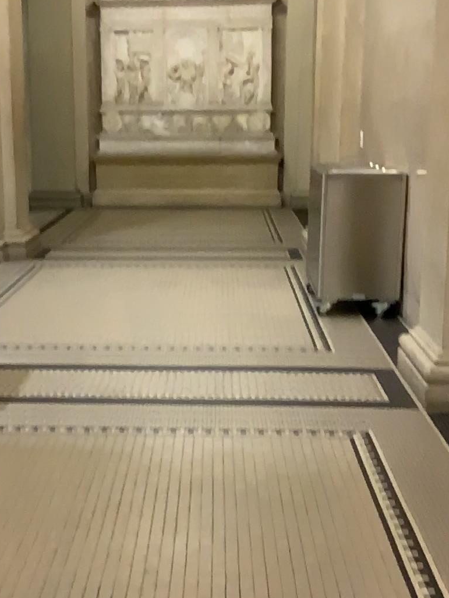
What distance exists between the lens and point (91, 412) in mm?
4588

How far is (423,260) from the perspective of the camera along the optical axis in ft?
15.8

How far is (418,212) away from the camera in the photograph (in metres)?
4.82

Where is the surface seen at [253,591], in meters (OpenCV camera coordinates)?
(0.09, 0.90, 2.90)

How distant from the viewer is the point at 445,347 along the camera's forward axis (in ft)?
15.6

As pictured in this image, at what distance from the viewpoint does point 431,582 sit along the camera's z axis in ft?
9.74

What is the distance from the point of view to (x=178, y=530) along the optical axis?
330cm

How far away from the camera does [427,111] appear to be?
15.4 ft

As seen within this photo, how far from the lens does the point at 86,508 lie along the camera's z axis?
136 inches

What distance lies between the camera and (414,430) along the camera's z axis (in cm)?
439

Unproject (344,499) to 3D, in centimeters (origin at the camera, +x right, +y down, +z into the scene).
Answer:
(45, 76, 359)
